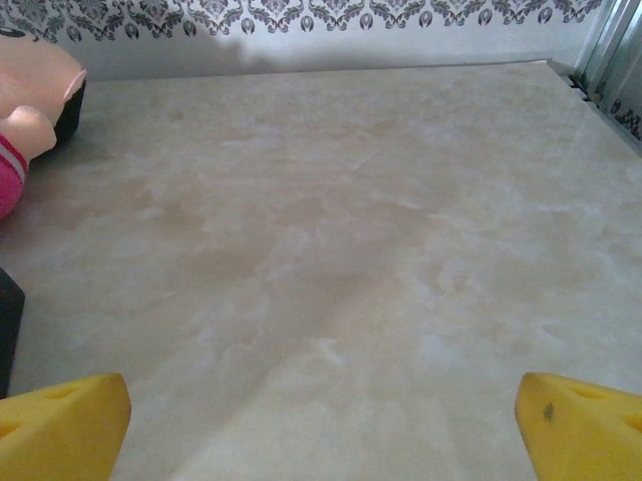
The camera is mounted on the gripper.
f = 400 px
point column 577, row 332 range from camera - 19.6 centimetres
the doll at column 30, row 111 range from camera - 25.0 centimetres
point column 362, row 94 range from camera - 37.3 centimetres
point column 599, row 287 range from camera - 21.4 centimetres
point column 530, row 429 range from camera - 8.9 centimetres
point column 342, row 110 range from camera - 35.4 centimetres
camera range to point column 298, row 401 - 17.7 centimetres
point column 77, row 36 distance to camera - 40.0 centimetres
